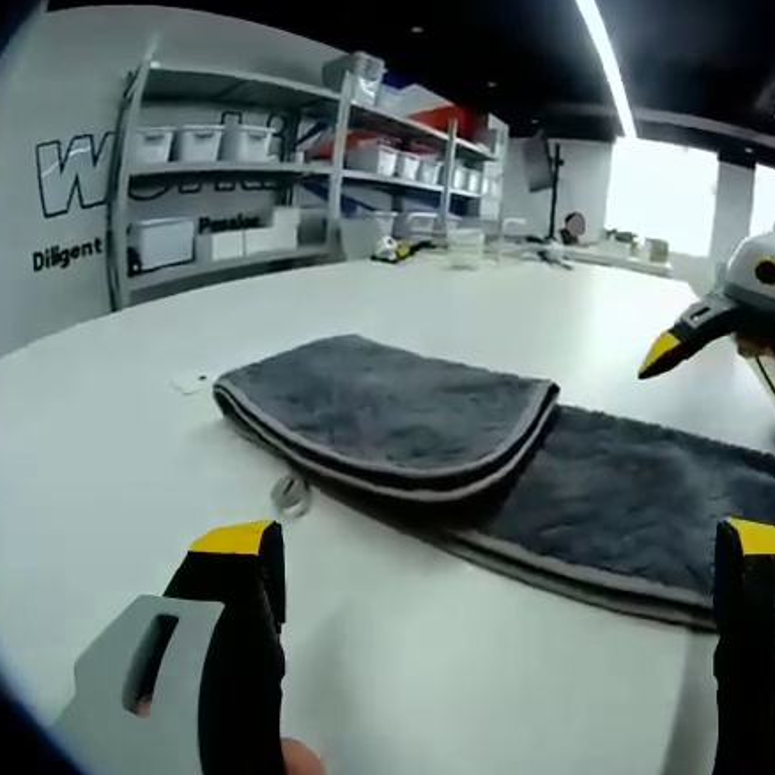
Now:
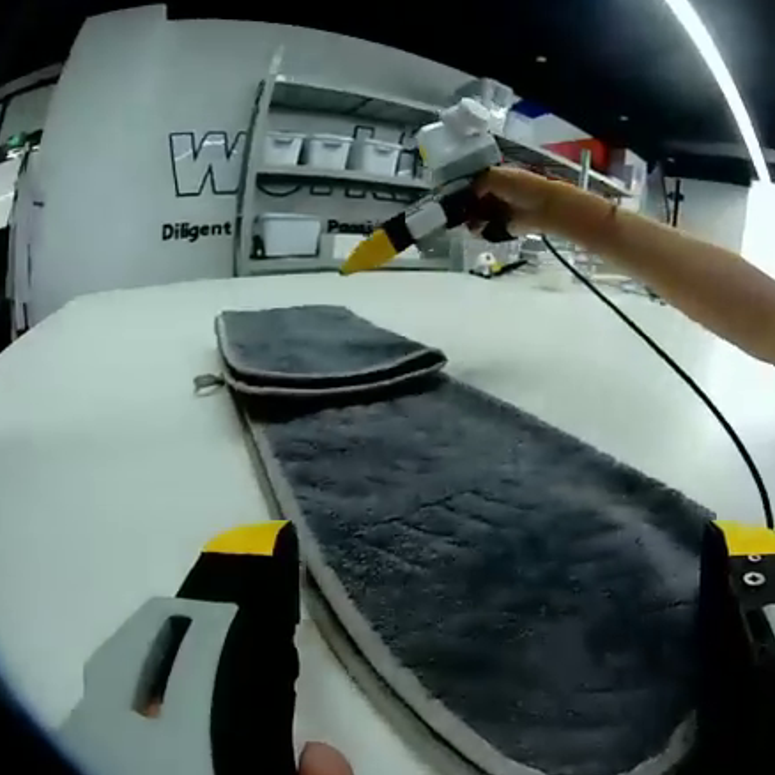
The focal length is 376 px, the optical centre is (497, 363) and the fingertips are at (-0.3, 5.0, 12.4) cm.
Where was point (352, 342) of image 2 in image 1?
[432, 386]
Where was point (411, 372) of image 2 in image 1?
[544, 412]
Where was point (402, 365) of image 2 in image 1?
[540, 409]
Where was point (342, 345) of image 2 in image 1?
[429, 393]
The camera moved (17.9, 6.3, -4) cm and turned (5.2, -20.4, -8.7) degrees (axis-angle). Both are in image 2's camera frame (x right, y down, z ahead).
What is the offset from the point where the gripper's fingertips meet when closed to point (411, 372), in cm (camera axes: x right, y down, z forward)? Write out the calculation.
In image 1: (544, 412)
Lens distortion: small
With the camera's turn undone = (544, 412) rotated by (-5.2, 20.4, 8.7) degrees = (682, 474)
Shift in x = 682 − 411 = 271 px
Pixels from centre = 682 − 497 = 185 px
Depth = (focal length × move right − pixels from centre × move ahead) ÷ shift = (376 × 17.9 − 185 × (-4)) ÷ 271 = (6730.4 − (-740)) ÷ 271 = 7470.4 ÷ 271 = 27.6 cm
Right of the camera ≈ -6.5 cm
Down from the camera ≈ 0.6 cm
Offset = (right, down, depth) − fingertips = (-6.5, 0.6, 27.6) − (-0.3, 5.0, 12.4) = (-6.2, -4.4, 15.2) cm
Between the fingers? no
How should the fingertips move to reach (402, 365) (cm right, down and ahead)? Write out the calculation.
In image 1: (540, 409)
Lens distortion: small
With the camera's turn undone = (540, 409) rotated by (-5.2, 20.4, 8.7) degrees = (678, 469)
Shift in x = 678 − 402 = 276 px
Pixels from centre = 678 − 497 = 181 px
Depth = (focal length × move right − pixels from centre × move ahead) ÷ shift = (376 × 17.9 − 181 × (-4)) ÷ 276 = (6730.4 − (-724)) ÷ 276 = 7454.4 ÷ 276 = 27.0 cm
Right of the camera ≈ -7.0 cm
Down from the camera ≈ 0.1 cm
Offset = (right, down, depth) − fingertips = (-7.0, 0.1, 27.0) − (-0.3, 5.0, 12.4) = (-6.7, -4.9, 14.6) cm
Between the fingers? no
